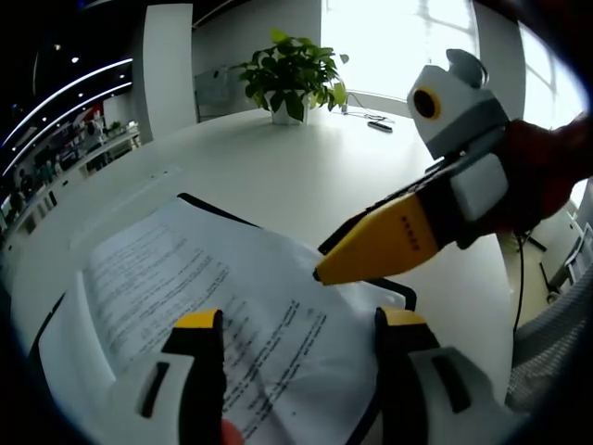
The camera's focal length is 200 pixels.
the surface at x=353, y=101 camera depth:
1.77 m
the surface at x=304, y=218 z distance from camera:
0.21 m
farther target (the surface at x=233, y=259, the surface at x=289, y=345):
the surface at x=233, y=259
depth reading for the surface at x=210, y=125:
0.73 m
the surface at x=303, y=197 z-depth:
0.24 m
